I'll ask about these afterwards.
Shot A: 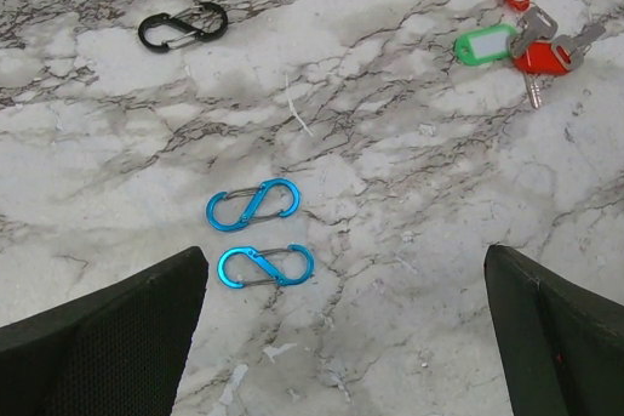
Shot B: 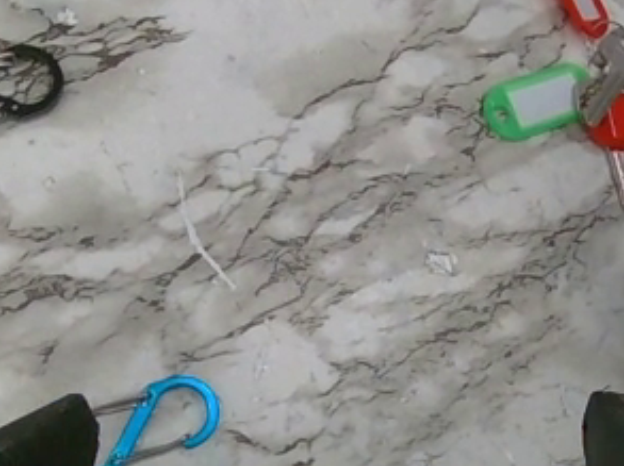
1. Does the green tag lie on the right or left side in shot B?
Right.
